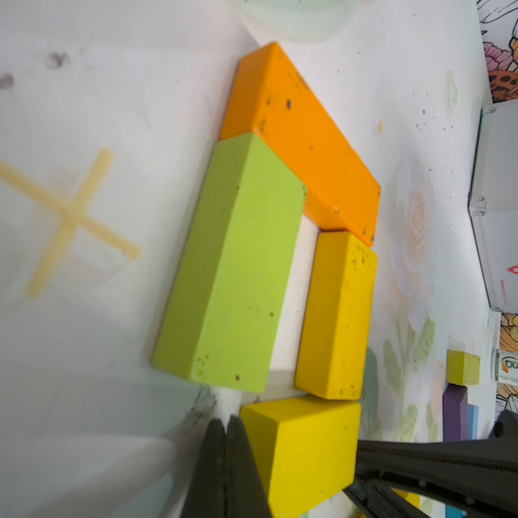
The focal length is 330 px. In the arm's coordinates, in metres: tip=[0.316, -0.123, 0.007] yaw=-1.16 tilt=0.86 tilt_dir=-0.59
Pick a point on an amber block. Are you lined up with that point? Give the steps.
Amber block: at (336, 314)
Where the gripper would land if it went straight down: (219, 432)
Gap right in the picture ≈ 0.048 m
Gap up in the picture ≈ 0.028 m
Picture right, in the arm's axes = (cos(yaw), sin(yaw)) = (cos(-1.16), sin(-1.16)) = (0.399, -0.917)
Picture up, in the arm's axes = (-sin(yaw), cos(yaw)) = (0.917, 0.399)
Move = gap right × picture right + gap up × picture up = 0.048 × (0.399, -0.917) + 0.028 × (0.917, 0.399) = (0.045, -0.033) m
New position = tip + move = (0.316, -0.123) + (0.045, -0.033) = (0.361, -0.156) m
Length of the move = √(0.045² + (-0.033)²) = 0.056 m
Lined up (within 0.02 m)? 0.056 ≥ 0.02, so no
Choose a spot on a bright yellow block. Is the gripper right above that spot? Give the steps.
Bright yellow block: at (304, 452)
Where the gripper would land if it went straight down: (219, 432)
Gap right in the picture ≈ 0.023 m
Gap up in the picture ≈ -0.009 m
Picture right, in the arm's axes = (cos(yaw), sin(yaw)) = (cos(-1.16), sin(-1.16)) = (0.399, -0.917)
Picture up, in the arm's axes = (-sin(yaw), cos(yaw)) = (0.917, 0.399)
Move = gap right × picture right + gap up × picture up = 0.023 × (0.399, -0.917) + (-0.009) × (0.917, 0.399) = (0.001, -0.025) m
New position = tip + move = (0.316, -0.123) + (0.001, -0.025) = (0.317, -0.148) m
Length of the move = √(0.001² + (-0.025)²) = 0.025 m
Lined up (within 0.02 m)? 0.025 ≥ 0.02, so no
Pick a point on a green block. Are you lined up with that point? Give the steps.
Green block: at (235, 263)
Where the gripper would land if it went straight down: (219, 432)
Gap right in the picture ≈ -0.005 m (as if seen from straight overhead; perspective puts the point's pixel right of the landing spot)
Gap up in the picture ≈ 0.048 m
Picture right, in the arm's axes = (cos(yaw), sin(yaw)) = (cos(-1.16), sin(-1.16)) = (0.399, -0.917)
Picture up, in the arm's axes = (-sin(yaw), cos(yaw)) = (0.917, 0.399)
Move = gap right × picture right + gap up × picture up = -0.005 × (0.399, -0.917) + 0.048 × (0.917, 0.399) = (0.042, 0.024) m
New position = tip + move = (0.316, -0.123) + (0.042, 0.024) = (0.358, -0.099) m
Length of the move = √(0.042² + 0.024²) = 0.048 m
Lined up (within 0.02 m)? 0.048 ≥ 0.02, so no
